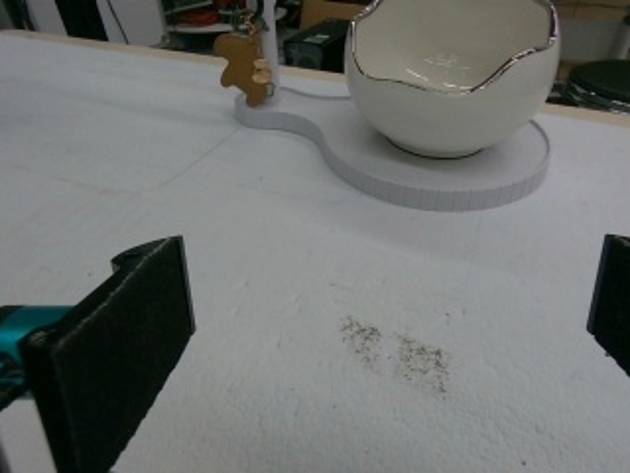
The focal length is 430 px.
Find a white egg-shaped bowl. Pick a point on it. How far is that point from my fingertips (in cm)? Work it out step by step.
Where the fingertips would meet: at (377, 268), depth ≈ 11.2 cm
White egg-shaped bowl: at (453, 60), depth ≈ 32.0 cm
Forward = object depth - fingertip depth = 32.0 - 11.2 = 20.8 cm
Right of the fingertips ≈ 7.4 cm
Down from the fingertips ≈ -14.1 cm
Total distance = √(forward² + right² + down²) = √(20.8² + 7.4² + (-14.1)²) = 26.2 cm
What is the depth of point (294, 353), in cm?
18.6
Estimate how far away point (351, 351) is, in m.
0.19
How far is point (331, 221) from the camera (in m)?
0.26
